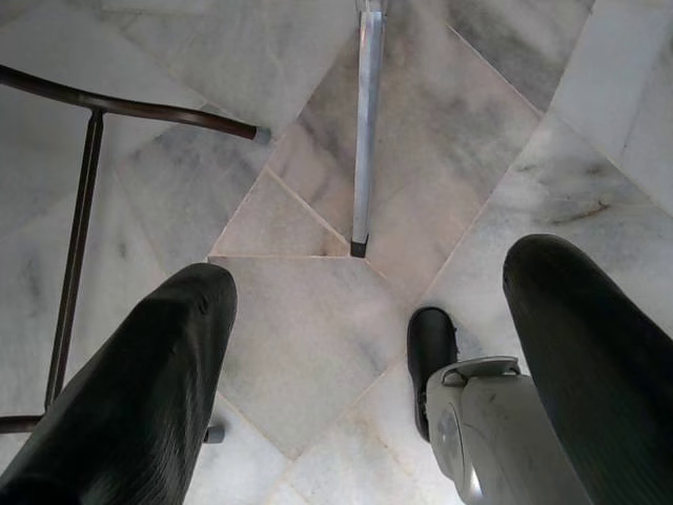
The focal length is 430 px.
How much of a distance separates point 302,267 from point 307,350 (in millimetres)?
128

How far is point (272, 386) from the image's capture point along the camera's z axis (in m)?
0.659

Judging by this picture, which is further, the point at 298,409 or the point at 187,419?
the point at 298,409

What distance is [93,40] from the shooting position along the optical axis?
2.369 ft

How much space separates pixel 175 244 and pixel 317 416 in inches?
13.84

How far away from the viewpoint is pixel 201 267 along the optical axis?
96 millimetres

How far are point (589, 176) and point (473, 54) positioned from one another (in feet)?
0.820

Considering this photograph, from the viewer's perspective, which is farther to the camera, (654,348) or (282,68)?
(282,68)

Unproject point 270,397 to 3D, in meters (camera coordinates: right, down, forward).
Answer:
(-0.108, 0.225, 0.660)

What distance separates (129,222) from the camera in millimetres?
693

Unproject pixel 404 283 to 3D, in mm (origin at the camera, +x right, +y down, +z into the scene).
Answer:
(97, 47, 640)

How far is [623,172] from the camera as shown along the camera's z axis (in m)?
0.614

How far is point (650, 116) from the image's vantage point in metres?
0.613

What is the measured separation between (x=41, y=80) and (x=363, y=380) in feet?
1.959

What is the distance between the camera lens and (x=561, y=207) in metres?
0.621

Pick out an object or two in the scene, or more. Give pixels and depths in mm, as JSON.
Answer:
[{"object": "marble floor", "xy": [304, 336], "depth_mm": 656}]

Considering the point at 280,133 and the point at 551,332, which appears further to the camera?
the point at 280,133

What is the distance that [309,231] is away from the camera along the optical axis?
2.160 feet
